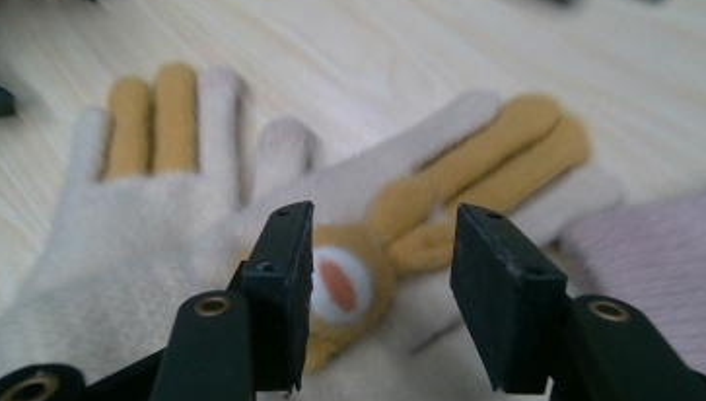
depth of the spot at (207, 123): 7.1 inches
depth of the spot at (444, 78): 7.6 inches
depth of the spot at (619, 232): 5.2 inches
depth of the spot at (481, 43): 7.8 inches
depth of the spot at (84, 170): 6.5 inches
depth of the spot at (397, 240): 6.0 inches
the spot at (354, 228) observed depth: 5.9 inches
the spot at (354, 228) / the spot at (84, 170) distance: 4.3 inches
